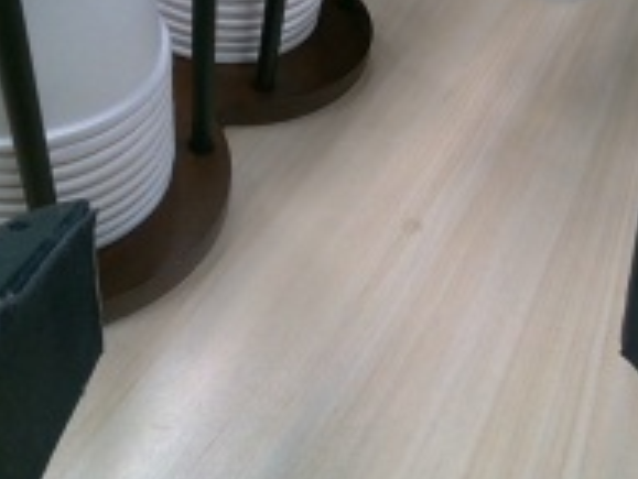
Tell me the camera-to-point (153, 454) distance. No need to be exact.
17 cm

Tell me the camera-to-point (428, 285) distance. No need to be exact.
22 cm

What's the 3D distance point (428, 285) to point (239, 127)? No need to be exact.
9 cm

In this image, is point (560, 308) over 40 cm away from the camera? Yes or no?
no

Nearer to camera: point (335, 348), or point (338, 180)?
point (335, 348)

